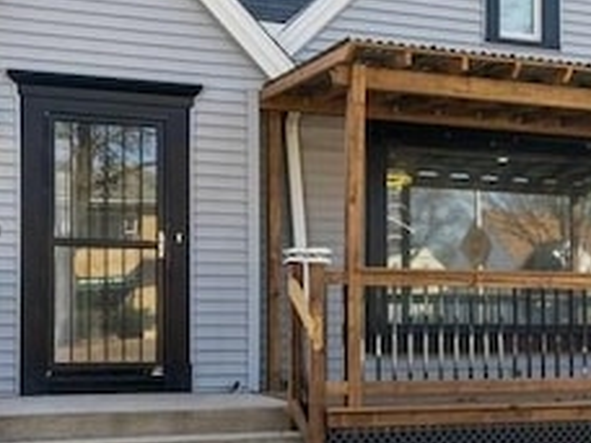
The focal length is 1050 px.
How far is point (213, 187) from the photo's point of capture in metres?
8.79

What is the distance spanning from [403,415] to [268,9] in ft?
14.9

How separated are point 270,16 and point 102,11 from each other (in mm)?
1791

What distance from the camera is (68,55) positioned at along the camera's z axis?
28.3 ft

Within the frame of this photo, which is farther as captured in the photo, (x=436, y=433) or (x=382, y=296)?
(x=382, y=296)

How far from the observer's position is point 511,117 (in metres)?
9.48

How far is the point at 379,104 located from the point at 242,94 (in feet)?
3.88

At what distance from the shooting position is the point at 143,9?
883cm

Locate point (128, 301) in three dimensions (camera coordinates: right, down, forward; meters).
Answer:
(-1.32, 0.65, 8.52)

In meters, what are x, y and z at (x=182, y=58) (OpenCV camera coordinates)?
(-0.90, -1.32, 8.86)

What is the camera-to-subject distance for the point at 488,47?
10088 mm

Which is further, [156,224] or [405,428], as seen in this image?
[156,224]

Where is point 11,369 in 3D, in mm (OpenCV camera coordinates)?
(-2151, 1141, 8209)

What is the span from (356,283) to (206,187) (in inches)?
88.2

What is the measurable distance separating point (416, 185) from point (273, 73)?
5.61 feet

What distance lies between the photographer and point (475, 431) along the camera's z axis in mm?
7241

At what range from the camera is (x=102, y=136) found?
8.62 m

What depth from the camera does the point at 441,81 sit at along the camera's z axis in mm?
7431

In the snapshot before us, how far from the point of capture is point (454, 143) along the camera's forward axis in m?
9.63

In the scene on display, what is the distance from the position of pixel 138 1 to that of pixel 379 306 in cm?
321
